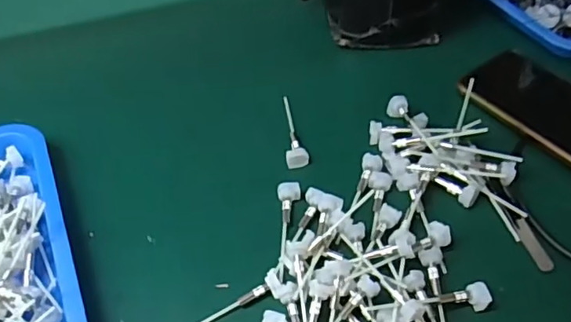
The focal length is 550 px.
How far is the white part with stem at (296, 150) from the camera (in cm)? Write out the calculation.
Opposite edges: (286, 96), (289, 169)
Real size ≈ 6.6 cm
Size in pixels = √((289 − 286)² + (169 − 96)²) = 73 px
Distance = focal length × real size / size in pixels = 550 × 6.6 / 73 = 49.7 cm
